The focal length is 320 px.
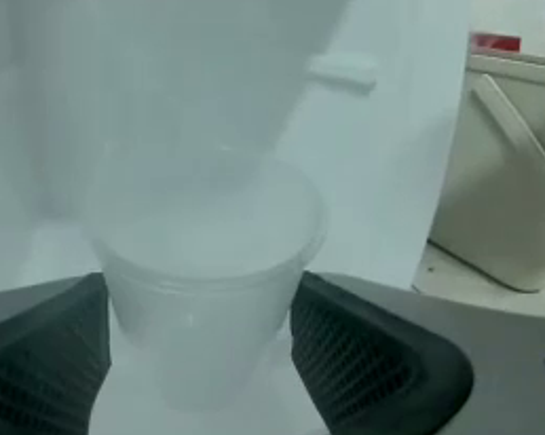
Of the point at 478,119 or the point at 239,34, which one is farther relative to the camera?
the point at 478,119

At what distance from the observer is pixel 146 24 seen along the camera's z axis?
19.7 centimetres

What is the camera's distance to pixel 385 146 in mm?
172

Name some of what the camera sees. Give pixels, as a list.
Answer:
- cup (197,279)

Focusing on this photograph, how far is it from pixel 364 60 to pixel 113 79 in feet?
0.60

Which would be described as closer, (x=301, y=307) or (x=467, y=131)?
(x=301, y=307)

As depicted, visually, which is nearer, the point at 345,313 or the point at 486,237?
the point at 345,313

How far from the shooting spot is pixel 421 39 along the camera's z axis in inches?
5.31

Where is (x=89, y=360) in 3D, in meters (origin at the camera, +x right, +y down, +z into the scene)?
(-0.050, 0.044, 0.084)

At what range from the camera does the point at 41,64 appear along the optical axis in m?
0.18

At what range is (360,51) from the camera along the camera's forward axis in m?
0.16

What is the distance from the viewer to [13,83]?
0.559 ft

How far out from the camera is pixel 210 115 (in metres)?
0.26

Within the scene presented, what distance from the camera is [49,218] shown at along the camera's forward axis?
0.800 ft

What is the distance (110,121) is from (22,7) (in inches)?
4.55

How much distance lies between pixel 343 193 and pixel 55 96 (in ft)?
0.74

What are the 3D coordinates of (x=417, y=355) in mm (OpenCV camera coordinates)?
(28, 27, 62)

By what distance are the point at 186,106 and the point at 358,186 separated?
0.15 meters
